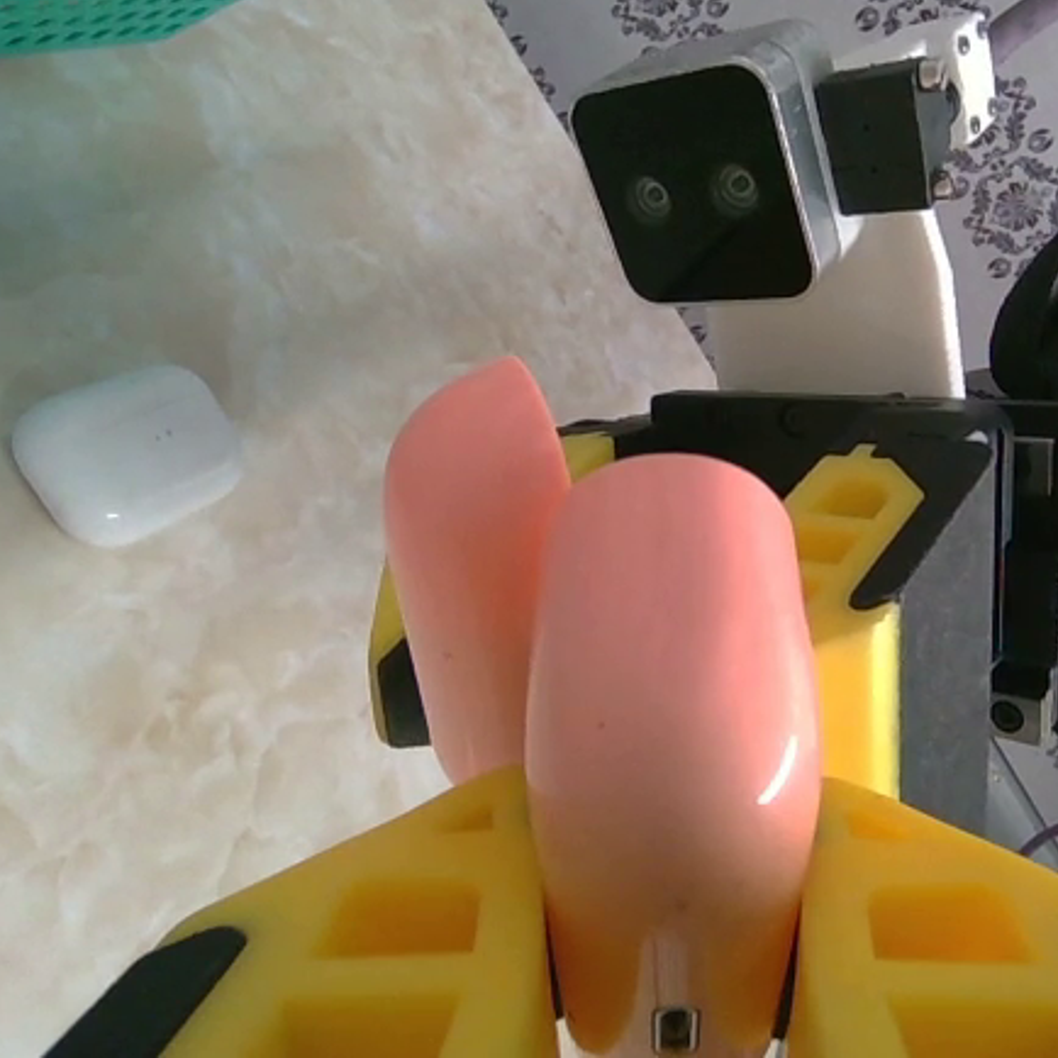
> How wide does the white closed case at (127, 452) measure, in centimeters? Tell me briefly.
Probably around 5.5 cm.
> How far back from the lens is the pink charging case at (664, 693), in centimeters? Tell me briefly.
It's about 6.2 cm away.
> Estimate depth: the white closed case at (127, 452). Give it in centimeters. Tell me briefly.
That's 26.3 cm.
